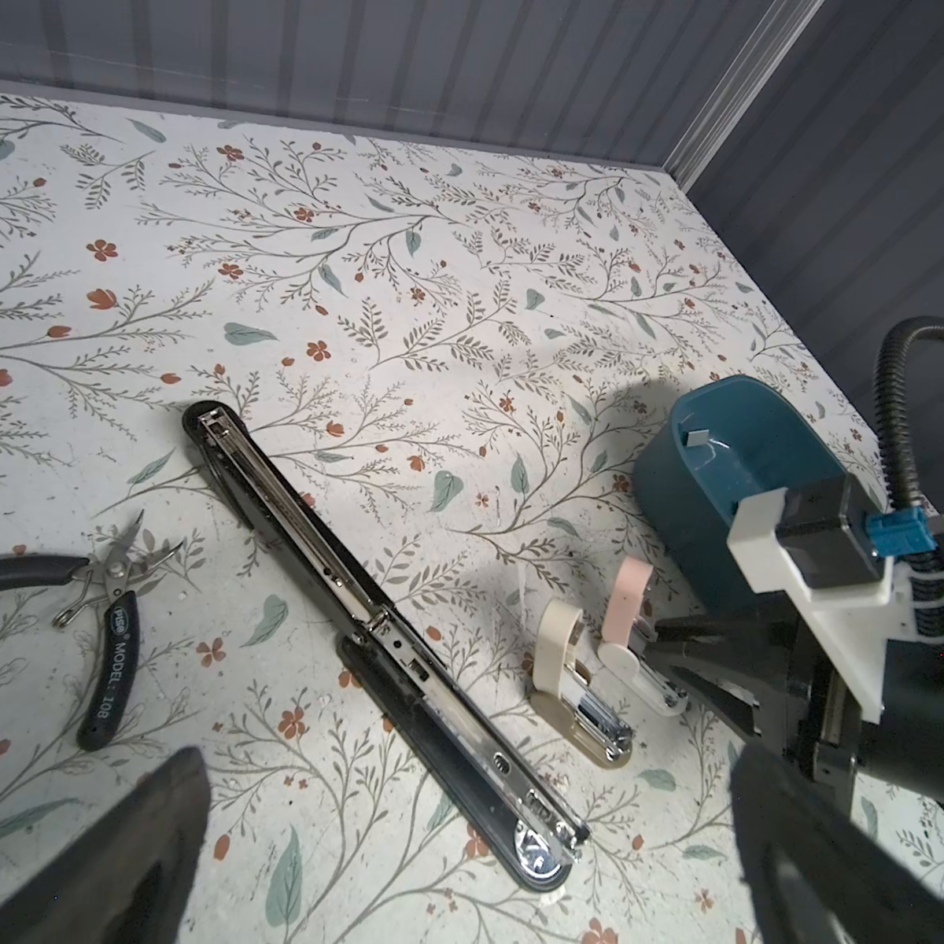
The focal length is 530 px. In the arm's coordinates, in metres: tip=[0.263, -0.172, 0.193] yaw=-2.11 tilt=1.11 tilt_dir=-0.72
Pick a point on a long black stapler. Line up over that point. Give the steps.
Long black stapler: pixel (366, 638)
Going straight down, the gripper lands at: (318, 836)
Offset right in the picture ≈ 0.008 m
Offset up in the picture ≈ 0.074 m
Picture right, in the arm's axes = (cos(yaw), sin(yaw)) = (cos(-2.11), sin(-2.11)) = (-0.513, -0.858)
Picture up, in the arm's axes = (-sin(yaw), cos(yaw)) = (0.858, -0.513)
Move = offset right * picture right + offset up * picture up = 0.008 * (-0.513, -0.858) + 0.074 * (0.858, -0.513) = (0.059, -0.045) m
New position = tip + move = (0.263, -0.172) + (0.059, -0.045) = (0.322, -0.217) m
Distance to move = sqrt(0.059^2 + (-0.045)^2) = 0.074 m
Lined up already (within 0.02 m)? 0.074 >= 0.02, so no
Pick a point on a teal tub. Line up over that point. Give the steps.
Teal tub: pixel (681, 532)
Going straight down, the gripper lands at: (318, 836)
Offset right in the picture ≈ 0.223 m
Offset up in the picture ≈ 0.169 m
Picture right, in the arm's axes = (cos(yaw), sin(yaw)) = (cos(-2.11), sin(-2.11)) = (-0.513, -0.858)
Picture up, in the arm's axes = (-sin(yaw), cos(yaw)) = (0.858, -0.513)
Move = offset right * picture right + offset up * picture up = 0.223 * (-0.513, -0.858) + 0.169 * (0.858, -0.513) = (0.031, -0.278) m
New position = tip + move = (0.263, -0.172) + (0.031, -0.278) = (0.294, -0.450) m
Distance to move = sqrt(0.031^2 + (-0.278)^2) = 0.280 m
Lined up already (within 0.02 m)? 0.280 >= 0.02, so no
